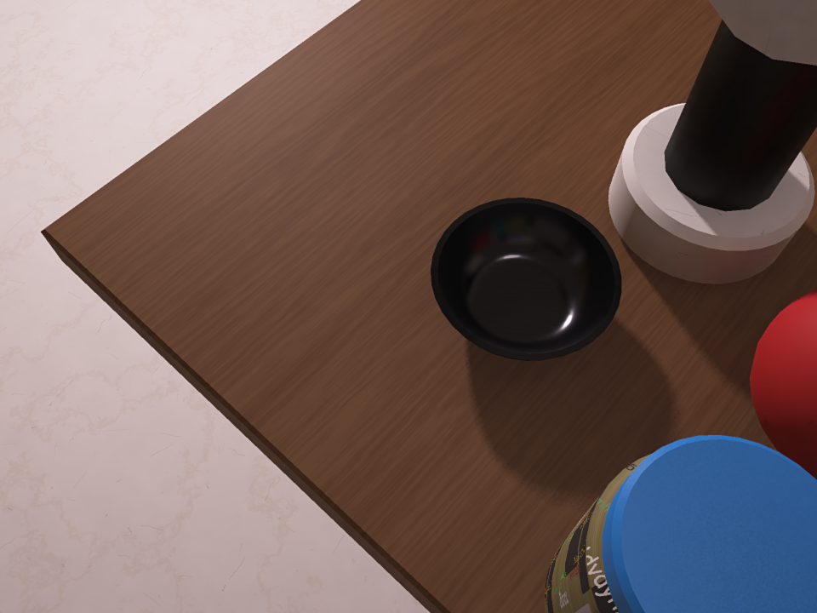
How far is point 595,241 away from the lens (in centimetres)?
33.5

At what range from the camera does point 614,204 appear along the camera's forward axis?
358mm

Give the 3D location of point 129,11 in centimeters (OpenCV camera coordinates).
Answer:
(-51.7, -54.7, 141.3)

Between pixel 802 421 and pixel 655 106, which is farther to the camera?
pixel 655 106

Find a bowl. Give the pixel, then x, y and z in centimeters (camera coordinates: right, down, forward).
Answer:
(526,278), at (5.4, -1.3, 34.7)

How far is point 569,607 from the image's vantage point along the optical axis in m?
0.236

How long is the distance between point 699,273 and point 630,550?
0.181 metres

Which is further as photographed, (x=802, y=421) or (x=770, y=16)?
(x=802, y=421)

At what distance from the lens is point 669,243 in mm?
332

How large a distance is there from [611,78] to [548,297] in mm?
147

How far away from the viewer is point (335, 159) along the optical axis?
1.267 ft

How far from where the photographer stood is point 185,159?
15.21 inches

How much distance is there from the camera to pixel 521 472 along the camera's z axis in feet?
1.007

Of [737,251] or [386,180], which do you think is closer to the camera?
[737,251]

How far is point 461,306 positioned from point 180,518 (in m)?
0.743

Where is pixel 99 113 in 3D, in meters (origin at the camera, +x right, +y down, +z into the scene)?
(-0.522, -0.326, 1.289)

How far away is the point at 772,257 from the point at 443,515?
0.185 meters

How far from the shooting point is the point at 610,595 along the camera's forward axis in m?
0.203
